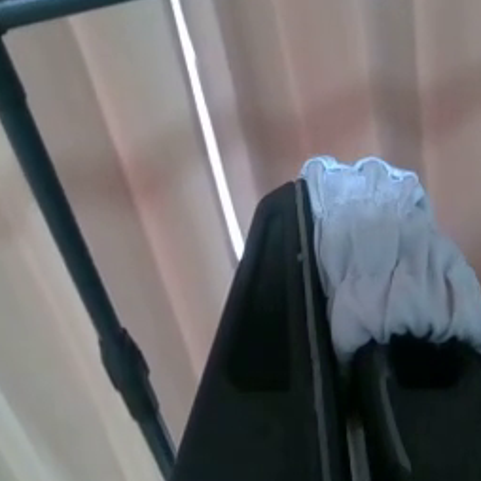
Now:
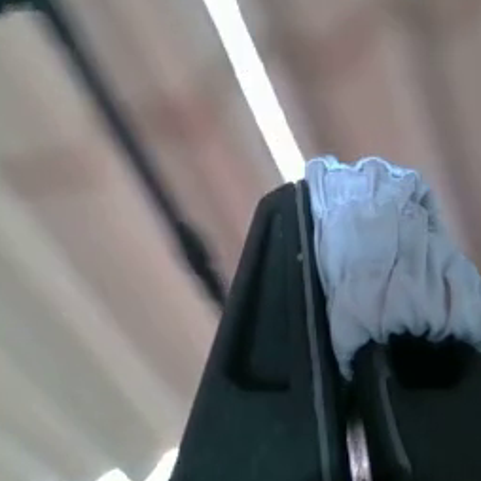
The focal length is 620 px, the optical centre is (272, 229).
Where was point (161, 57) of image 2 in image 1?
[116, 115]
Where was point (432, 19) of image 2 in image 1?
[416, 120]
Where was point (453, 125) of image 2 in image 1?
hidden
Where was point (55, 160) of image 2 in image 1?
out of view
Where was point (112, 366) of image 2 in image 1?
[3, 441]
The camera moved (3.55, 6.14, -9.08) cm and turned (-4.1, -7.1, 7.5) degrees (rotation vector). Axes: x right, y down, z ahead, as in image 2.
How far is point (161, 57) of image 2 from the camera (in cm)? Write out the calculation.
Same point in image 1: (116, 115)
Lens distortion: small
Without the rotation = (116, 115) rotated by (4.1, 7.1, -7.5) degrees = (178, 88)
Shift in y = 88 - 57 = 31 px
Pixels from centre = 88 - 229 = -141 px
Depth = (focal length · move down - pixels from centre · move ahead) / shift = (620 · 6.14 - (-141) · (-9.08)) / 31 = (3806.8 - 1280.28) / 31 = 2526.52 / 31 = 81.5 cm
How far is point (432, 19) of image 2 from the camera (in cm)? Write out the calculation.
Same point in image 1: (416, 120)
Lens distortion: small
Without the rotation = (416, 120) rotated by (4.1, 7.1, -7.5) degrees = (483, 45)
Shift in x = 483 - 432 = 51 px
Pixels from centre = 483 - 272 = 211 px
Depth = (focal length · move right - pixels from centre · move ahead) / shift = (620 · 3.55 - 211 · (-9.08)) / 51 = (2201 - (-1915.88)) / 51 = 4116.88 / 51 = 80.7 cm
